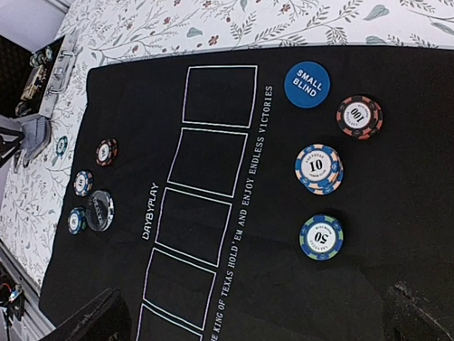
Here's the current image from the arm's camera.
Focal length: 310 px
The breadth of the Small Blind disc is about 5 cm.
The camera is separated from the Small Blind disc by 31 cm.
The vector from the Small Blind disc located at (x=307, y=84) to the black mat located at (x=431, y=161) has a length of 14 cm.
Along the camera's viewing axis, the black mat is 24 cm out.
